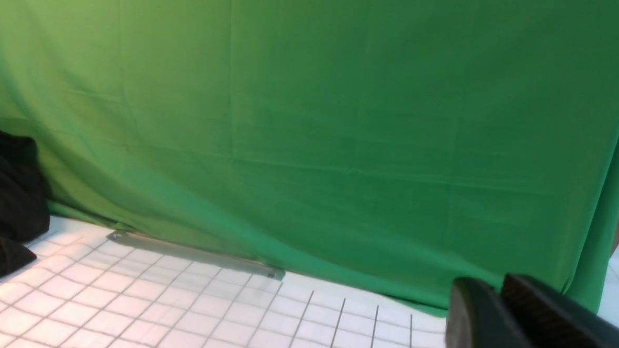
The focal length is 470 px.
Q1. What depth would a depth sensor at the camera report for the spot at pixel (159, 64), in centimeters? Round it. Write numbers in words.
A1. seventy-three centimetres

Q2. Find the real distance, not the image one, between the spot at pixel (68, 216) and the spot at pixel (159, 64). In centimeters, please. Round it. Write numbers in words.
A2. thirty-two centimetres

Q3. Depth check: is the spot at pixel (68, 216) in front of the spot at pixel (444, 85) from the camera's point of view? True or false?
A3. false

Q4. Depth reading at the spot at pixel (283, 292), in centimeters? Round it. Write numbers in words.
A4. sixty-eight centimetres

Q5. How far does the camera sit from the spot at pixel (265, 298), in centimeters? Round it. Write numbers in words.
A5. sixty-six centimetres

